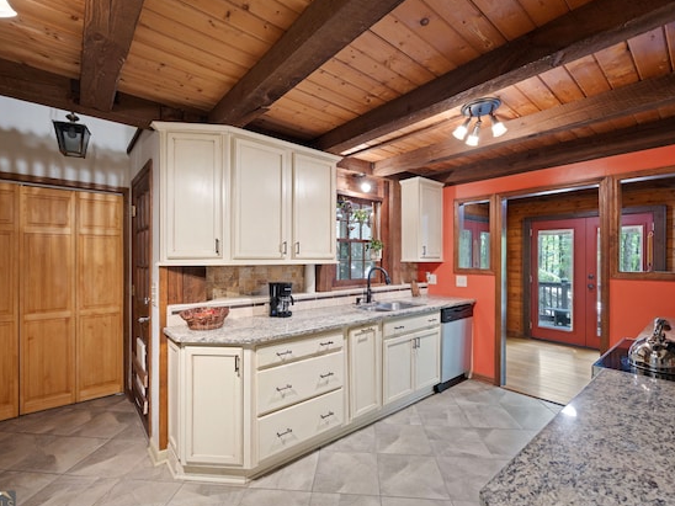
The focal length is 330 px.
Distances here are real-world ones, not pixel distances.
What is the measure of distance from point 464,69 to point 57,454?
3.61 meters

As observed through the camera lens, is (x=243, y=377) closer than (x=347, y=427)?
Yes

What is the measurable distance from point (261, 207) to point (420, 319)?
5.98ft

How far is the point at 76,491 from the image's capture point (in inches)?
75.3

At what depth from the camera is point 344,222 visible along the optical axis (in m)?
3.56

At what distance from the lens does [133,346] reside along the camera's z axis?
10.3ft

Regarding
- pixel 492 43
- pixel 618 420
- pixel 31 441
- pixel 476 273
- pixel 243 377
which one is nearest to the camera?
pixel 618 420

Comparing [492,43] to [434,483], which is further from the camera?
[434,483]

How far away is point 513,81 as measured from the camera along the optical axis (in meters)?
1.73

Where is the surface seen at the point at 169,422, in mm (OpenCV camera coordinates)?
(-1165, 1175, 2252)

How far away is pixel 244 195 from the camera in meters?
2.37

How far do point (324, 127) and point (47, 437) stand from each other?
3243 mm

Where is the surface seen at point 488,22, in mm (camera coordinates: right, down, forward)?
(683, -1046, 1516)

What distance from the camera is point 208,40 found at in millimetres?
1607

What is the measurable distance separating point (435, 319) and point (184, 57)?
9.70ft

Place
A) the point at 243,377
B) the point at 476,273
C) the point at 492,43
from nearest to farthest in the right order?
the point at 492,43 < the point at 243,377 < the point at 476,273

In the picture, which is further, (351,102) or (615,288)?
(615,288)

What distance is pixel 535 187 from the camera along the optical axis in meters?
3.37

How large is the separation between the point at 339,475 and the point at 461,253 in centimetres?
282

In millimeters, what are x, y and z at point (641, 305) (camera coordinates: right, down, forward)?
(2498, 437, 2768)

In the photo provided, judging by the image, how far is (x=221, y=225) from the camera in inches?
89.1

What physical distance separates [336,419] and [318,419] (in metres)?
0.18

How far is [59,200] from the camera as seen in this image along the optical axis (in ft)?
9.48
